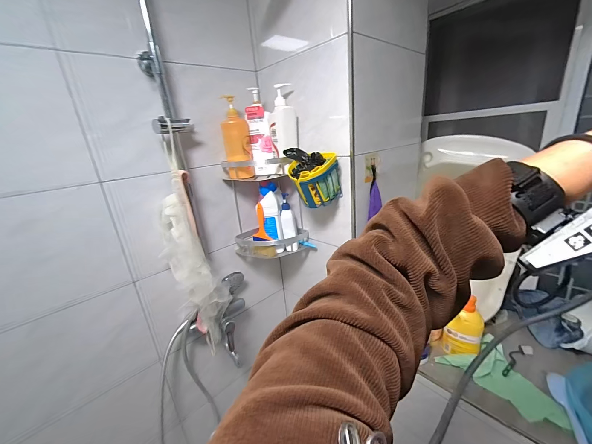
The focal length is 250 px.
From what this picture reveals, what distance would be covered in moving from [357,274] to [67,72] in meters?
0.858

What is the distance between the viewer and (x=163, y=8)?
68.3cm

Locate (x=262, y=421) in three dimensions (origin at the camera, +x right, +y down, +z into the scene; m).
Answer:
(-0.020, 0.119, 0.152)

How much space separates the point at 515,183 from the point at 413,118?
873 millimetres

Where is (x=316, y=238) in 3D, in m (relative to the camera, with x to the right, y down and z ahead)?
(0.079, 0.065, 0.978)

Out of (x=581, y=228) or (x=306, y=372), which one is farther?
(x=581, y=228)

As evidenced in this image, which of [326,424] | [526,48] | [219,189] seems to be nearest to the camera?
[326,424]

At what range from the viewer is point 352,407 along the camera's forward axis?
0.530 feet

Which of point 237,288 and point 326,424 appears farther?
point 237,288

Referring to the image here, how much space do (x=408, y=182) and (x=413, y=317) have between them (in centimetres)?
90.6

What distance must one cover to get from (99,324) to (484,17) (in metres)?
1.962

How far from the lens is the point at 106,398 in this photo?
0.739 metres

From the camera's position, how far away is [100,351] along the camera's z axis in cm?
72.1

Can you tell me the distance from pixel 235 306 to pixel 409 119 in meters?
0.959

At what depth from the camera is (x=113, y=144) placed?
28.70 inches

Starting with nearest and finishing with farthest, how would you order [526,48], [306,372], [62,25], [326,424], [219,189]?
[326,424]
[306,372]
[62,25]
[219,189]
[526,48]

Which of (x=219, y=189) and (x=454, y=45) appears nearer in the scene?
(x=219, y=189)

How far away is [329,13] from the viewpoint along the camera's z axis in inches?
30.69

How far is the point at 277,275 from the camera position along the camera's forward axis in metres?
1.169

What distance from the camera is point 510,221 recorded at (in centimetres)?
21.5

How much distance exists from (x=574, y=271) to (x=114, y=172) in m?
1.897

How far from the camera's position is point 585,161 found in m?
0.204

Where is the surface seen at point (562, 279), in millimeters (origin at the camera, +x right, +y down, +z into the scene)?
(1261, 272, 1206)
